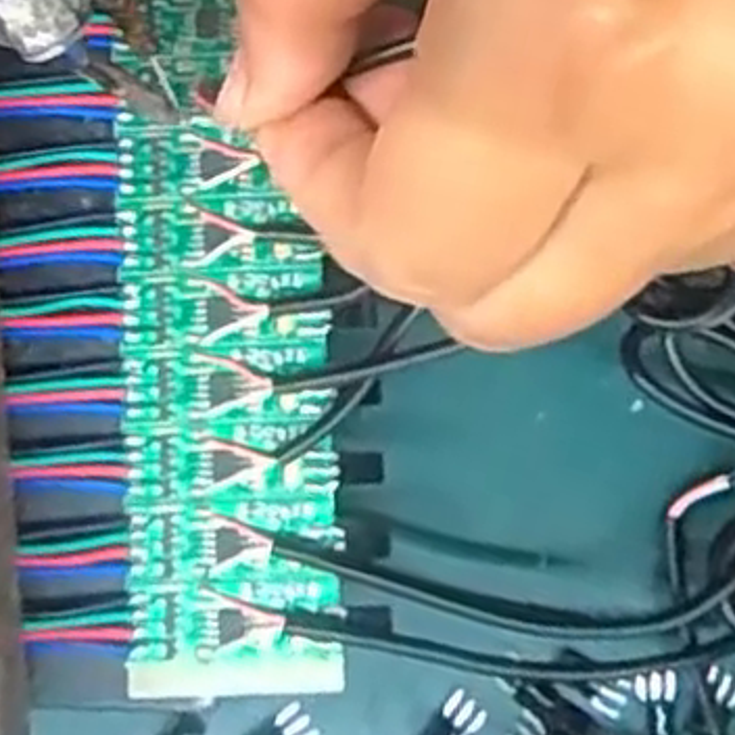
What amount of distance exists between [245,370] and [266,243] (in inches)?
0.81

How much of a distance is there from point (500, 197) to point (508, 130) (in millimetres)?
10

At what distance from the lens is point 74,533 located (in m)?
0.202

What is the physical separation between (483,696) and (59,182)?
4.33 inches

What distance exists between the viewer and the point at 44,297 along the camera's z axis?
205 mm

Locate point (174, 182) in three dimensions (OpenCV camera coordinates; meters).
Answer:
(-0.031, -0.030, 0.207)

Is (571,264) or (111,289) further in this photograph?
(111,289)

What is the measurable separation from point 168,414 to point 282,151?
0.047 meters

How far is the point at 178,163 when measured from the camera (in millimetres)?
207

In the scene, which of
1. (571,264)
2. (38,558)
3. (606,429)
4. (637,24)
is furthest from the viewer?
(606,429)

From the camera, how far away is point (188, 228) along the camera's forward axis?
8.12 inches

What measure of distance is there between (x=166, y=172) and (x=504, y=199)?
7.5 centimetres

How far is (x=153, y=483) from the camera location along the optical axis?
0.669 feet

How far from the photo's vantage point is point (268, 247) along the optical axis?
0.207 m

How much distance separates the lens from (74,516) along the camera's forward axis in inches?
7.97

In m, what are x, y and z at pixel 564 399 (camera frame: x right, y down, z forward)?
(0.033, 0.005, 0.230)

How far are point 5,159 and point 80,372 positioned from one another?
3.7 centimetres

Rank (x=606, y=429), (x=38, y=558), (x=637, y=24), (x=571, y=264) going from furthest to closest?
(x=606, y=429) > (x=38, y=558) > (x=571, y=264) > (x=637, y=24)

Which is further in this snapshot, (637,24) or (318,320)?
(318,320)

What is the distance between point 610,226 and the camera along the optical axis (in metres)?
0.154

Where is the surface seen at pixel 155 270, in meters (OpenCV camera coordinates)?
(-0.034, -0.015, 0.206)

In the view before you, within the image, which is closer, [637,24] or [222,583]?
[637,24]

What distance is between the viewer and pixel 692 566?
228 millimetres
